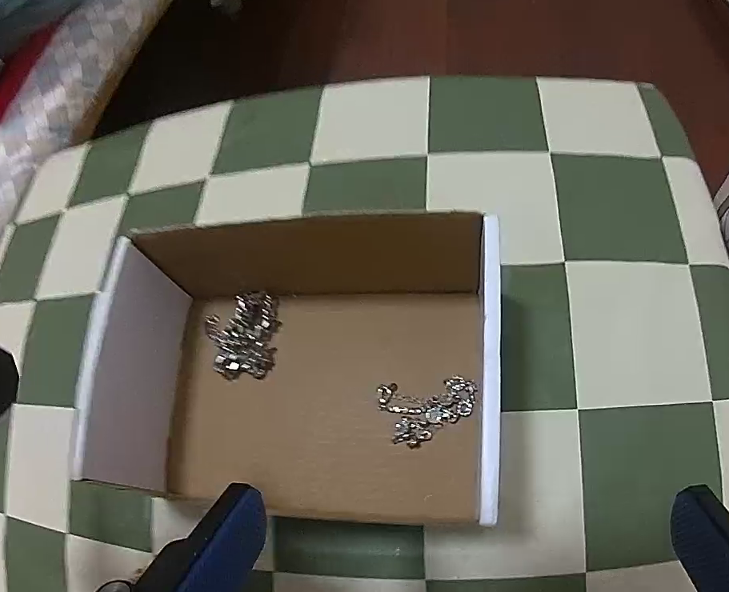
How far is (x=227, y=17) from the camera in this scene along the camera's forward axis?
1241 mm

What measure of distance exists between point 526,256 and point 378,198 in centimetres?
9.4

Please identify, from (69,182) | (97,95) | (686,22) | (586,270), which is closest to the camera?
(586,270)

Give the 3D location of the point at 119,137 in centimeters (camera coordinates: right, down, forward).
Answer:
(-22.2, -14.2, 38.4)

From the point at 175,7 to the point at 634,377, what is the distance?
67.00 inches

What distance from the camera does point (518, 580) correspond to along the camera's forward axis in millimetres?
192

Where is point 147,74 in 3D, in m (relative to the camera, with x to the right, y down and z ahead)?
(-0.632, -0.621, 1.193)

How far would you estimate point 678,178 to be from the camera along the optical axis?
0.857ft

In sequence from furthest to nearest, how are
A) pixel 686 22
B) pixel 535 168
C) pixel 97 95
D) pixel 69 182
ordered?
1. pixel 686 22
2. pixel 97 95
3. pixel 69 182
4. pixel 535 168

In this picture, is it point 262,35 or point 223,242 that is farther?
point 262,35

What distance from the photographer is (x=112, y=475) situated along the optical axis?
0.669 ft

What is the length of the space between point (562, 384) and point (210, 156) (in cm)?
28.2

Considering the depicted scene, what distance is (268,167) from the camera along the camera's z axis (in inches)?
12.73

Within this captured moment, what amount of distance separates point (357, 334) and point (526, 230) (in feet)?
0.36

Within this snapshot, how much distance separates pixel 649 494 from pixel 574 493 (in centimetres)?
3.8

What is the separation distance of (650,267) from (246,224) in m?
0.21

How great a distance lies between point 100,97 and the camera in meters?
0.54

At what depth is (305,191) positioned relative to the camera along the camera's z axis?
30.7cm

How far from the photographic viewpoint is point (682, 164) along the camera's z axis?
0.869 feet

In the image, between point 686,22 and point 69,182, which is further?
point 686,22

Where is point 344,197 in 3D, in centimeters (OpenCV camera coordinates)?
(-1.3, -6.0, 29.9)

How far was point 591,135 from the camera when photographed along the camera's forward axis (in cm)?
28.6

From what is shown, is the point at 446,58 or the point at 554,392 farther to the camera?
the point at 446,58
